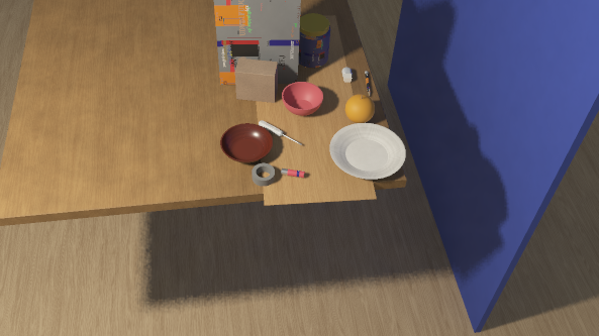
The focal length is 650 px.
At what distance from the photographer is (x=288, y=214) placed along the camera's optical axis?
232.8 centimetres

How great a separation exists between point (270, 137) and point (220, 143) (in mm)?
111

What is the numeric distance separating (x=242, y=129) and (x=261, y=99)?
0.384ft

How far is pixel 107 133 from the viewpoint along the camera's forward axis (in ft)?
4.81

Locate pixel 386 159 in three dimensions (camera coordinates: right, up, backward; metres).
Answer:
(0.192, 0.018, -1.436)

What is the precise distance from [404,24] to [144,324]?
4.723 feet

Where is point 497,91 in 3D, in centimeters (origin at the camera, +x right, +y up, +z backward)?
(52.5, 20.4, -172.1)

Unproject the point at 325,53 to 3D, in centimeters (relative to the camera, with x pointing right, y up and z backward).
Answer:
(6.5, 28.5, -161.4)

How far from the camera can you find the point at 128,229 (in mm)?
2262

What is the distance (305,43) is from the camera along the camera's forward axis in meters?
1.57

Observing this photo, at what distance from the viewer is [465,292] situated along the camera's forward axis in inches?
82.58

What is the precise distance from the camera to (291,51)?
4.980ft

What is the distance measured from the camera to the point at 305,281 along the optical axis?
7.060 feet

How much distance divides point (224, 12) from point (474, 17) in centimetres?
77.5

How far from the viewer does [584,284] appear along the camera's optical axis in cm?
218.1

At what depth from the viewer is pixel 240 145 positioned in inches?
57.05

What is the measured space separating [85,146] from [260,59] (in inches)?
17.68

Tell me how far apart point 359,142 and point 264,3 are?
375 mm
